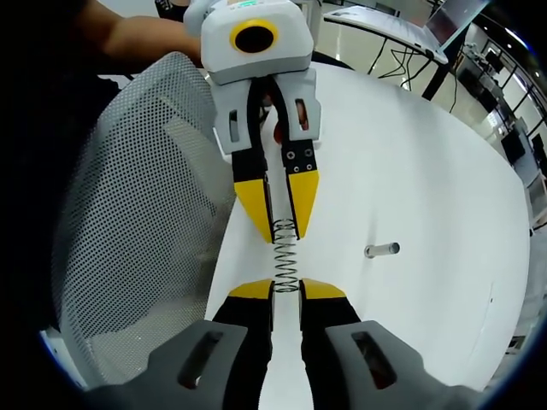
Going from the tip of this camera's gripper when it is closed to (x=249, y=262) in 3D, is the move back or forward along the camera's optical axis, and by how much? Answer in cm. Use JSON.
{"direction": "forward", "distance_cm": 7.4}

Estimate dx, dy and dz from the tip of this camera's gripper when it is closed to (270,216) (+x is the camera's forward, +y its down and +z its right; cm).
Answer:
(0.3, -5.1, -1.1)

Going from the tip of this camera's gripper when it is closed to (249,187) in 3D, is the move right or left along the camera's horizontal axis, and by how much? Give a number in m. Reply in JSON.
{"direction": "left", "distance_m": 0.026}

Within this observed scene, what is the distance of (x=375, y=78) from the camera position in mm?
320

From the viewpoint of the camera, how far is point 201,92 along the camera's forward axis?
0.166 m

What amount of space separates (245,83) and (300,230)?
0.118 m

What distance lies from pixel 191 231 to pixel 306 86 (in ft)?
0.713

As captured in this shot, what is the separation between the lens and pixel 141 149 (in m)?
0.134

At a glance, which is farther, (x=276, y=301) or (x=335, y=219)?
(x=335, y=219)

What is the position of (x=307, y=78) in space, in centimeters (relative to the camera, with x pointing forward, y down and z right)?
(11.4, -9.4, 2.0)

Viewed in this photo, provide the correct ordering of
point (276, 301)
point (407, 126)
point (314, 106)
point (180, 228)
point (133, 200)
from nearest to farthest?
point (314, 106), point (133, 200), point (276, 301), point (180, 228), point (407, 126)

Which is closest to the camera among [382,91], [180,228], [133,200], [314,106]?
[314,106]

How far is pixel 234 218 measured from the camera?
0.217 metres

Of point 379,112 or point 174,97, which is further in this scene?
point 379,112

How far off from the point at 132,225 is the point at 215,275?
114 mm

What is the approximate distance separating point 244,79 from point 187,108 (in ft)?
0.309

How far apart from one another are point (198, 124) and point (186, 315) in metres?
0.268

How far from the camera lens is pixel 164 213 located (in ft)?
0.587

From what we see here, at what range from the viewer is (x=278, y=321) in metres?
0.174

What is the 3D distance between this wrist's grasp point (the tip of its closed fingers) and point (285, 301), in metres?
0.077

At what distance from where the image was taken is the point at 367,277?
0.615 feet

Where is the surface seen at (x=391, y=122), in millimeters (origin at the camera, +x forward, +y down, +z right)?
(268, -148, 208)

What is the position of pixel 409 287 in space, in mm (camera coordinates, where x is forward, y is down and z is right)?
(177, 116, 175)

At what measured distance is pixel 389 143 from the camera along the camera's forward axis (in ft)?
0.823

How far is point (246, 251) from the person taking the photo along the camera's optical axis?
204 millimetres

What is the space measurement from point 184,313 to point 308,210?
0.784 feet

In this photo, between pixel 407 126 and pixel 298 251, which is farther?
pixel 407 126
